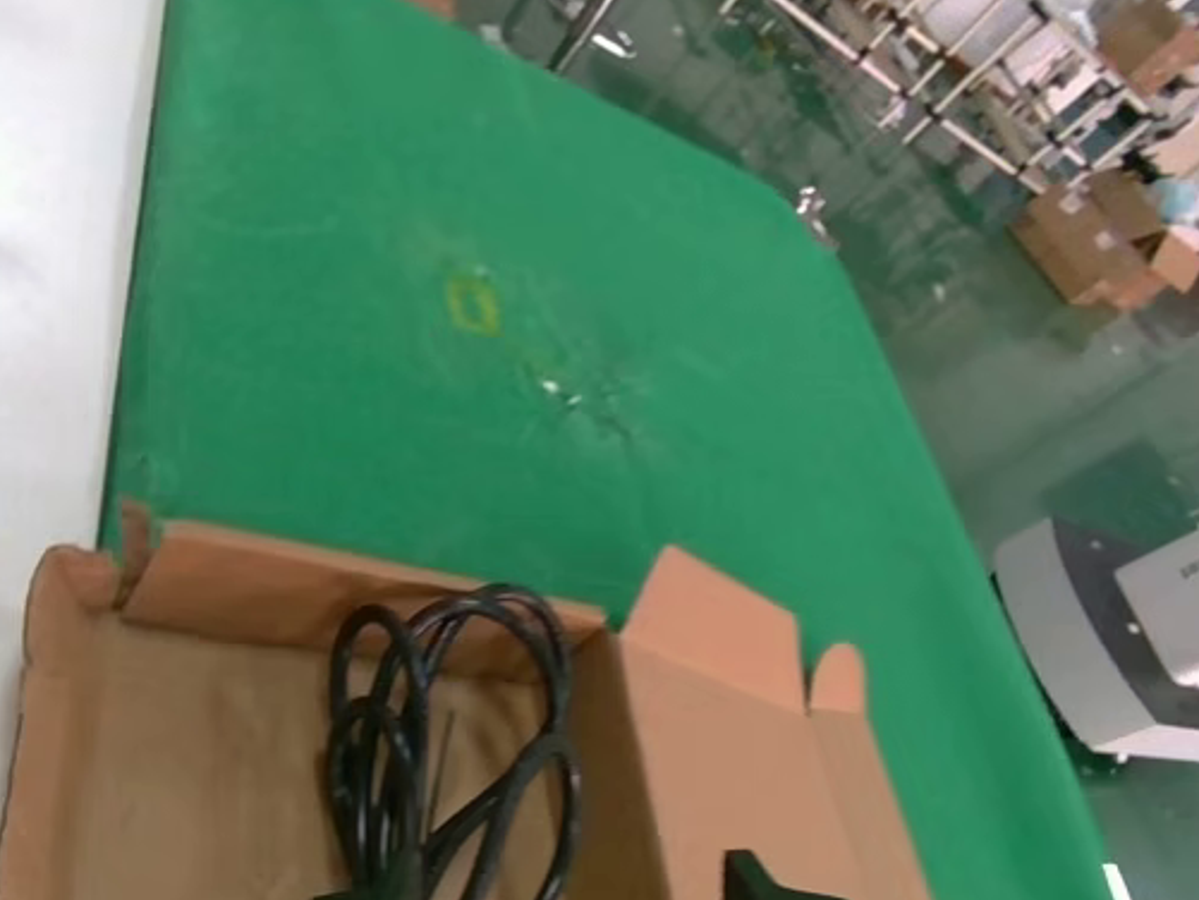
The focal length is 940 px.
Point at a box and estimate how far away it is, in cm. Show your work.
Position in the image: (1152, 44)
Endpoints: (1112, 5), (1180, 73)
Size in pixels = sqrt((1180 - 1112)^2 + (73 - 5)^2) = 96 px
Actual size: about 40.8 cm
Distance = focal length * actual size / size in pixels = 940 * 40.8 / 96 = 399.5 cm
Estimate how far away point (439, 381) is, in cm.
46.8
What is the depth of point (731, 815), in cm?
37.9
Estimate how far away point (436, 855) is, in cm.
30.6
